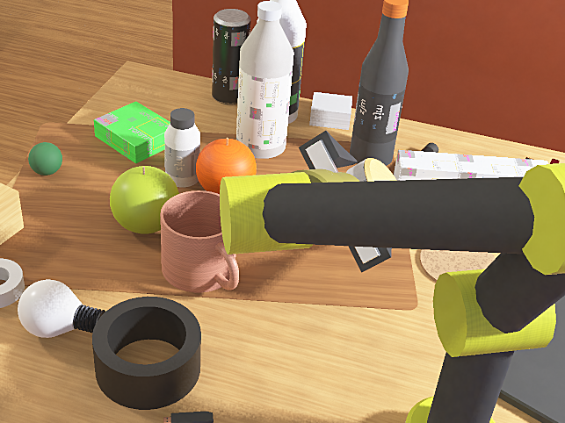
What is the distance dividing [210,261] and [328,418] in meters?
0.211

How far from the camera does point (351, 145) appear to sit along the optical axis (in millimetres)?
1153

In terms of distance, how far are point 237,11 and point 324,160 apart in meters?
0.405

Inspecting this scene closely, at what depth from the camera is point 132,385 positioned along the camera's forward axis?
78.1 cm

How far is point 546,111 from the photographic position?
1411 millimetres

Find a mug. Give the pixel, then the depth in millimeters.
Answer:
(195,254), 895 millimeters

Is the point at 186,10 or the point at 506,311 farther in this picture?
the point at 186,10

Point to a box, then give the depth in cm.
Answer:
(133, 131), 112.2 cm

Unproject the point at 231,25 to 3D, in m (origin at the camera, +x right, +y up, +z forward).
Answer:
(-0.071, 0.261, 1.164)

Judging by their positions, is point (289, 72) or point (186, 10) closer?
point (289, 72)

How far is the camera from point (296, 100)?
1.204 metres

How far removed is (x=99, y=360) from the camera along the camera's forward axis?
78.6 centimetres

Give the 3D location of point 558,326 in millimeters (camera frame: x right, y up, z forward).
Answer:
(296, -124, 914)

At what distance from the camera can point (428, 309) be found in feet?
3.075

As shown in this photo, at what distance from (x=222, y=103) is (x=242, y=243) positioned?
1.905ft

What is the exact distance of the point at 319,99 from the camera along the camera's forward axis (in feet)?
4.014

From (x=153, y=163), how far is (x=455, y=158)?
39.3cm

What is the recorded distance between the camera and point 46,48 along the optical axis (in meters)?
2.621

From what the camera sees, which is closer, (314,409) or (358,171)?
(314,409)
